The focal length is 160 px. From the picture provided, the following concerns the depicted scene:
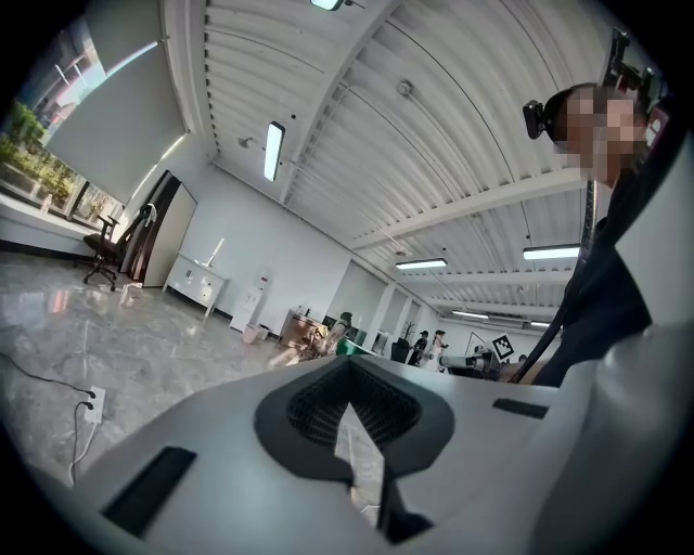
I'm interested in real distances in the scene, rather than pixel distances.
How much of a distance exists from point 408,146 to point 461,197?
934mm

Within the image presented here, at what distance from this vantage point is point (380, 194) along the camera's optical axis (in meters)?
2.373

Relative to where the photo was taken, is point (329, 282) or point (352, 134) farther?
point (329, 282)

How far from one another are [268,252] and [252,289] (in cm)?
98.0

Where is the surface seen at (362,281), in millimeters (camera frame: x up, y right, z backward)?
(-108, 406, -4767)

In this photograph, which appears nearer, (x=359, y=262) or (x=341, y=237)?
(x=341, y=237)

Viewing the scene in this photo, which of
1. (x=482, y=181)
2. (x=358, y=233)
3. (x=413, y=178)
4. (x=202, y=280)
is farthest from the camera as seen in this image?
(x=358, y=233)

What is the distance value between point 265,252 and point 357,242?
7.157 feet

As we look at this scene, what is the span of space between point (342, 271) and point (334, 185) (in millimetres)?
2220

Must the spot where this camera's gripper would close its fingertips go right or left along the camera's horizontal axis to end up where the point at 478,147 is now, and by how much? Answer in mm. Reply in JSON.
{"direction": "right", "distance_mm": 1275}

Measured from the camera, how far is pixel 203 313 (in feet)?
7.976

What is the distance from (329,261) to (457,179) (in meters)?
3.209

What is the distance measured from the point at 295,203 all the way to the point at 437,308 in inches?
215.78

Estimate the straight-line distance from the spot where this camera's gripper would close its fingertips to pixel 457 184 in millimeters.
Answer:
2310

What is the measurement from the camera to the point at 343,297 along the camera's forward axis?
173.76 inches

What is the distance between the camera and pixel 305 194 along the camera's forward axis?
313.5cm

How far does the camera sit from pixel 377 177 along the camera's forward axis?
206.6 centimetres

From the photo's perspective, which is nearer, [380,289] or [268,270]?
[268,270]

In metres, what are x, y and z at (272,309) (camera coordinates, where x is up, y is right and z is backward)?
(-0.716, -1.705, -3.441)

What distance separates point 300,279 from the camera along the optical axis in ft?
12.341

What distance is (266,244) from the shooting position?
11.154 feet

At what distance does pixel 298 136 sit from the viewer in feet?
5.895

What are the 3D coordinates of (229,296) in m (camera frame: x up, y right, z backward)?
(-0.401, -2.531, -3.012)

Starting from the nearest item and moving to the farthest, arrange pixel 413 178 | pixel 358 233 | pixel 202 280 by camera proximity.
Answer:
pixel 413 178
pixel 202 280
pixel 358 233

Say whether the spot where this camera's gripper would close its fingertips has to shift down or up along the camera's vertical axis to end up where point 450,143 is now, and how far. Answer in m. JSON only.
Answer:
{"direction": "up", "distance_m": 1.413}

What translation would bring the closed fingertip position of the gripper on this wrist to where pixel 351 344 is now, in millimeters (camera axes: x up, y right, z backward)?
(-1491, 62, -3519)

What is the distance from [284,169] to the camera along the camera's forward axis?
2.578 metres
